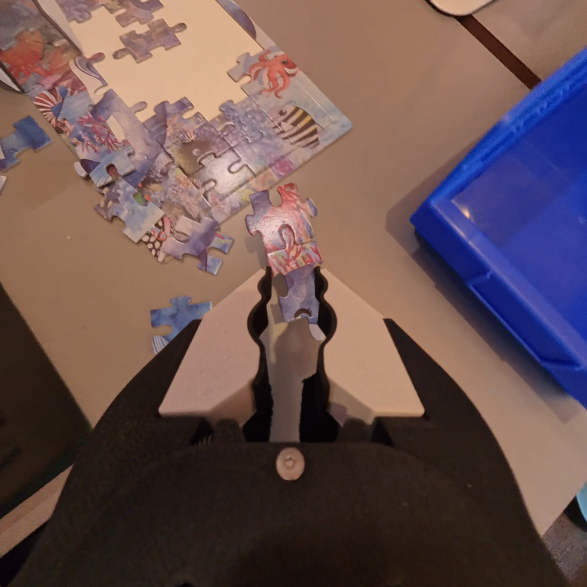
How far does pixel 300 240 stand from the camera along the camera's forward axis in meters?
0.16

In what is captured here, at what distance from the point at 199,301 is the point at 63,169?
0.544ft

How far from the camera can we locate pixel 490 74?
0.835 feet

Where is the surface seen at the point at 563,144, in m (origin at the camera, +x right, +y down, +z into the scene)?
(0.263, -0.146, 0.240)

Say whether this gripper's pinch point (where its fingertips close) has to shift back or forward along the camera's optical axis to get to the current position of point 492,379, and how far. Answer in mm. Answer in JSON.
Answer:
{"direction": "forward", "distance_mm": 44}

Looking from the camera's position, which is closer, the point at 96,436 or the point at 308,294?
the point at 96,436

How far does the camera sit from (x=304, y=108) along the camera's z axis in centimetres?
23.4

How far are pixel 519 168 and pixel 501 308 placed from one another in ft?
0.52

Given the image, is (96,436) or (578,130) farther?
(578,130)

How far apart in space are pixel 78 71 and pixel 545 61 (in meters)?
0.47

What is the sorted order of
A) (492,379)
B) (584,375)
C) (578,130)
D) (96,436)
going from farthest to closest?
(578,130)
(492,379)
(584,375)
(96,436)

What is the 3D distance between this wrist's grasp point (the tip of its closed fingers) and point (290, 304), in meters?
0.02

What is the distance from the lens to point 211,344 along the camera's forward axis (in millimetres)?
82

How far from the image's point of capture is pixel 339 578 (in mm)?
37

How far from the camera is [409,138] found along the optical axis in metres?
0.23

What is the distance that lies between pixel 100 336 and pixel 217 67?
0.869 feet

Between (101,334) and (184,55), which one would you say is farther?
(184,55)

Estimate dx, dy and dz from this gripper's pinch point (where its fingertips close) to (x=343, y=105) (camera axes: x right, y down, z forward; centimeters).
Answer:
(4.8, -16.6, 8.5)

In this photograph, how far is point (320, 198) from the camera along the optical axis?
8.58 inches

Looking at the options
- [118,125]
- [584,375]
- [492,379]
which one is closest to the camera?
[584,375]

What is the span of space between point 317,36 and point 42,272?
0.34 metres

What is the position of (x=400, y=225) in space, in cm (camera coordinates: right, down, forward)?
(9.5, -6.0, 21.8)

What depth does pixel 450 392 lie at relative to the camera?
68 mm

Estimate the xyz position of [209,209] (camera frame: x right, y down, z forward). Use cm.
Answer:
(-7.1, -7.2, 21.0)

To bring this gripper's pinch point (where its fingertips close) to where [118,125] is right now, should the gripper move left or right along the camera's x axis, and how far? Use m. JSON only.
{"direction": "left", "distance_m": 0.156}

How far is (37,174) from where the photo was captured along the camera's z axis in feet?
0.68

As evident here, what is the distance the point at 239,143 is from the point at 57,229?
167mm
